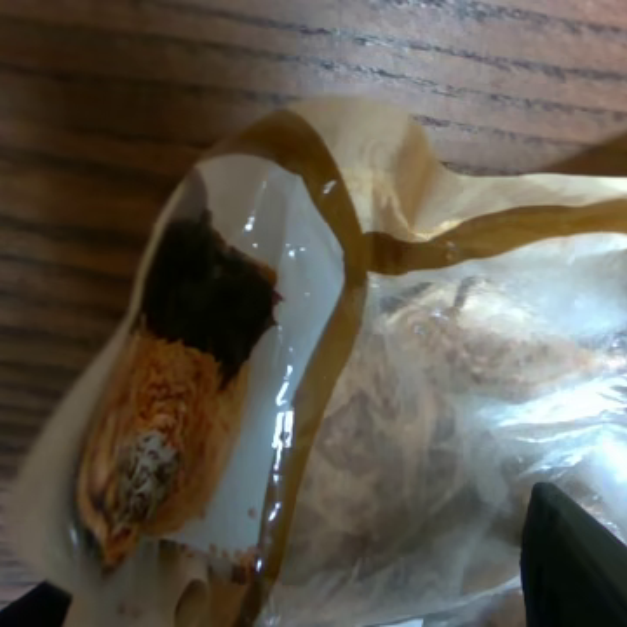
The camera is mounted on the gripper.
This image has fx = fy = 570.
1. Relative to my gripper, is the packet near (418, 338) on the left or the right?
My answer: right.
2. Where along the depth axis is the packet near (418, 338), counting from the camera?
The packet near (418, 338) sits about 4 inches away.
3. Looking at the wrist feed, should the fingers be moved up or down to point at the packet near (418, 338)?
Up.
